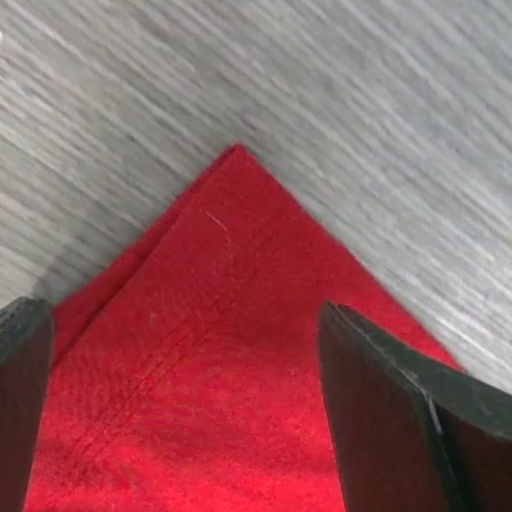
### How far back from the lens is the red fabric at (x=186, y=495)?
173 millimetres from the camera.

